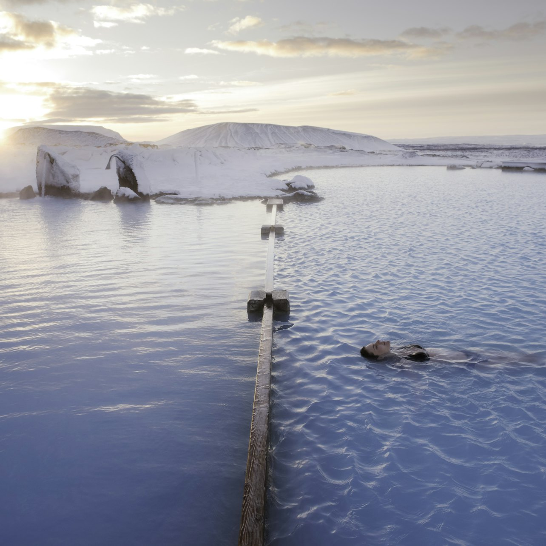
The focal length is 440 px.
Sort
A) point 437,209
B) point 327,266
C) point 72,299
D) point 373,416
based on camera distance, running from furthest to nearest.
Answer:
point 437,209 > point 327,266 > point 72,299 > point 373,416

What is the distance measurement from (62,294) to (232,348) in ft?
11.0

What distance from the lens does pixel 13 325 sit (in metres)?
5.83

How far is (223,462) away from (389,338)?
9.02 ft

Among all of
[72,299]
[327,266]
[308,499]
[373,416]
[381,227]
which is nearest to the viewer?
[308,499]

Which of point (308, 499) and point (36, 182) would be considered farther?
point (36, 182)

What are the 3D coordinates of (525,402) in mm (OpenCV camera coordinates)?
(2344, 1200, 4098)

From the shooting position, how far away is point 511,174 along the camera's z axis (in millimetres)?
31453

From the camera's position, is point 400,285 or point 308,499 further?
point 400,285

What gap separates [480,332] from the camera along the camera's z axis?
5516 millimetres

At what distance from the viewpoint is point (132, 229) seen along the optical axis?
12.1 m

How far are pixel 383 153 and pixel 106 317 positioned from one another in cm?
6865

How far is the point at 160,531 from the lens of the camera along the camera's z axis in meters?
2.80

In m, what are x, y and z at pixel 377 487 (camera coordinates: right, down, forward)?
(0.74, 1.53, 3.14)

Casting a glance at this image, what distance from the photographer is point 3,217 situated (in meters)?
14.2

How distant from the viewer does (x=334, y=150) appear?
68.4m

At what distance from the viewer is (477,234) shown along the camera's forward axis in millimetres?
11062

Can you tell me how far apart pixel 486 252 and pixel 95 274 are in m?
7.78

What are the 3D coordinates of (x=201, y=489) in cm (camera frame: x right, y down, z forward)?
(-51, 153, 312)

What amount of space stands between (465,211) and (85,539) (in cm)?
1466

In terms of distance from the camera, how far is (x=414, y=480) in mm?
3203

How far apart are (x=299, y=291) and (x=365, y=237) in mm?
4221

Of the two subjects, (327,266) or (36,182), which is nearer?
(327,266)
